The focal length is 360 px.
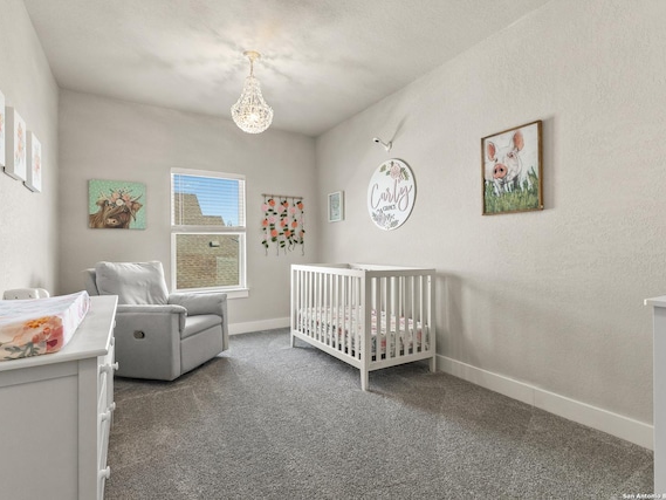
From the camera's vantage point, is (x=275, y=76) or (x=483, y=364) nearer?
(x=483, y=364)

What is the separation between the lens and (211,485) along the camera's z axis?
1.47 m

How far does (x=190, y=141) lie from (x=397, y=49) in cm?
231

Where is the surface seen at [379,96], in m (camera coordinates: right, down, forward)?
(0.44, -1.41, 3.29)

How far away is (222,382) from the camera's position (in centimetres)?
258

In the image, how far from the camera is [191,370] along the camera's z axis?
9.15ft

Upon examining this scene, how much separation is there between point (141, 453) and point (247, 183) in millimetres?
2899

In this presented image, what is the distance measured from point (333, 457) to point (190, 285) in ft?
8.91

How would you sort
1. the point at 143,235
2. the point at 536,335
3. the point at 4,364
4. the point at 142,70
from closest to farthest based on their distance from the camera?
the point at 4,364, the point at 536,335, the point at 142,70, the point at 143,235

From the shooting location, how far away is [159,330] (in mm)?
2545

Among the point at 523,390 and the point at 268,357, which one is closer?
the point at 523,390

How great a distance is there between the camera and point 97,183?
3.36 m

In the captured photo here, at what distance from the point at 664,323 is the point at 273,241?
3.68 m

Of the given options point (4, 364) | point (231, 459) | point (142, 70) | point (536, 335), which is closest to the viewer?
point (4, 364)

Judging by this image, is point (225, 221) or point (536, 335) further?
point (225, 221)

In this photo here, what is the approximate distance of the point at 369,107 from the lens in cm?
354

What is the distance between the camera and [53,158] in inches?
118

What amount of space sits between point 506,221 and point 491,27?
4.07ft

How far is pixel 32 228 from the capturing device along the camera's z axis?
2.32 meters

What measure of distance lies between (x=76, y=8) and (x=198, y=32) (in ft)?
2.14

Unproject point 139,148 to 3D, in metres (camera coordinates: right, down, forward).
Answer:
(-1.85, -0.98, 3.55)

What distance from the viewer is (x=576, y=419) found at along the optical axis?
189 centimetres

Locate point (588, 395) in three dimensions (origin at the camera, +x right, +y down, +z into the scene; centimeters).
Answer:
(137, 78, 186)
